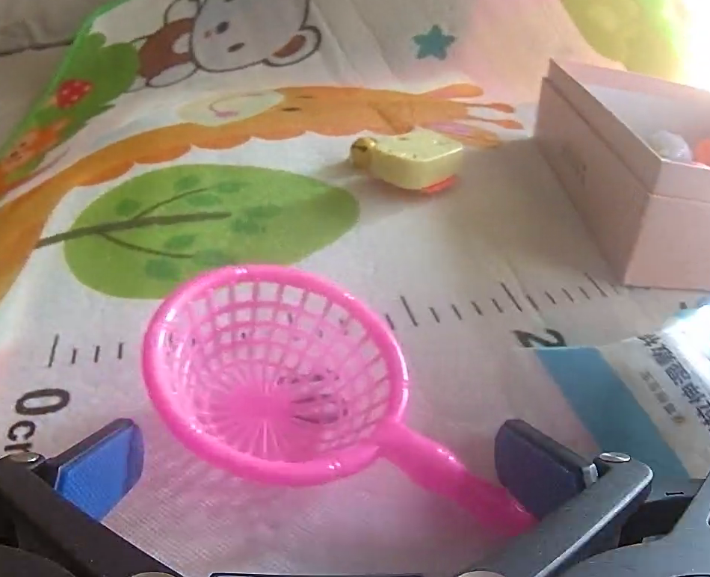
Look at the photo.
the depth at point (375, 436), in m?
=> The depth is 0.160m.
Let me know the depth of point (362, 456). [m]
=> Looks like 0.153m.
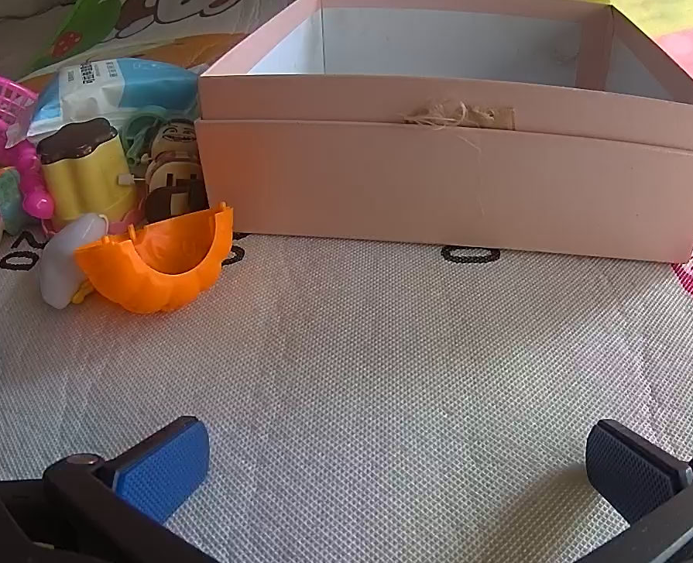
the depth at point (615, 124), in m?
=> The depth is 0.181m.
Let me know the depth of point (372, 284). [m]
=> Looks like 0.212m.
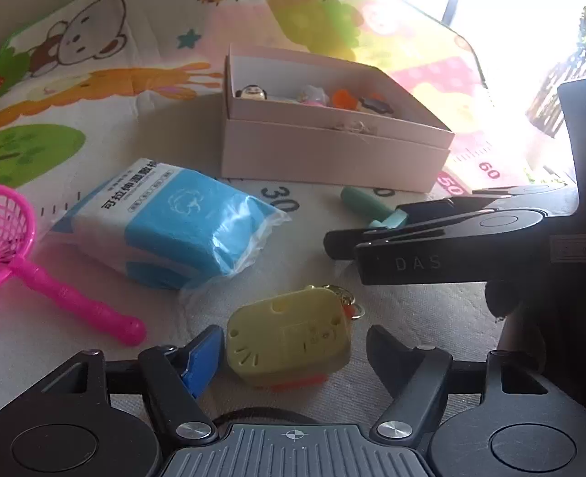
the depth at point (167, 11), in m?
=> The depth is 0.505m.
Let me know the depth of point (254, 218). [m]
=> Looks like 0.192m.
